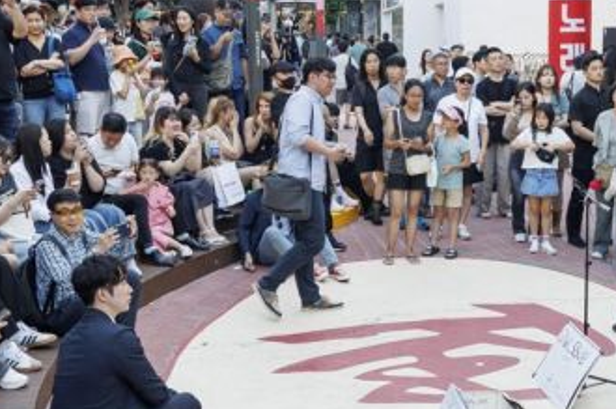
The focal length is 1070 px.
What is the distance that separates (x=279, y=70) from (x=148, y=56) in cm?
142

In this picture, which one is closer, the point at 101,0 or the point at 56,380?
the point at 56,380

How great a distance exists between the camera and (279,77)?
11322 millimetres

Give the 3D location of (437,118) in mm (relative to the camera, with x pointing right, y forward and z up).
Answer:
(1251, 10423, 824)

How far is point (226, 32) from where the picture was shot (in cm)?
1274

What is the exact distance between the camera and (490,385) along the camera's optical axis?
7.03 metres

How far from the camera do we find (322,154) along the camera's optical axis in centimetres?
884

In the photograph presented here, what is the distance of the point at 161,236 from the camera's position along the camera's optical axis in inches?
377

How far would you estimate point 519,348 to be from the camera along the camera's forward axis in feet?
25.8

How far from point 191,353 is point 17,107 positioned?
3202mm

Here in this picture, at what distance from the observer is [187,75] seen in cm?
1257

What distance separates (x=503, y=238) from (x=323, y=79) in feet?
11.4

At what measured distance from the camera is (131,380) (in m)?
4.96

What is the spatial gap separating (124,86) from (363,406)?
5.17 meters

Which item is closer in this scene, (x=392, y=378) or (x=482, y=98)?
(x=392, y=378)

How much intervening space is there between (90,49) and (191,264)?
234cm

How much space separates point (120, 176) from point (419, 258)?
312 centimetres

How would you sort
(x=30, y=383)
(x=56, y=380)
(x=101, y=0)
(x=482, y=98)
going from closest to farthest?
(x=56, y=380) → (x=30, y=383) → (x=101, y=0) → (x=482, y=98)

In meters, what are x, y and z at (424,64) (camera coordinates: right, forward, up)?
(1.57, 14.62, 1.88)

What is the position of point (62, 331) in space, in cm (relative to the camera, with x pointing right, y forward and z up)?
(-163, 703, -84)

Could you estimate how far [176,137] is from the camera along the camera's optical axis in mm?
10118

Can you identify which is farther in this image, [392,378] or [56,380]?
[392,378]

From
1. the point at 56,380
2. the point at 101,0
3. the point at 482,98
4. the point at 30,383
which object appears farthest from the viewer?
the point at 482,98
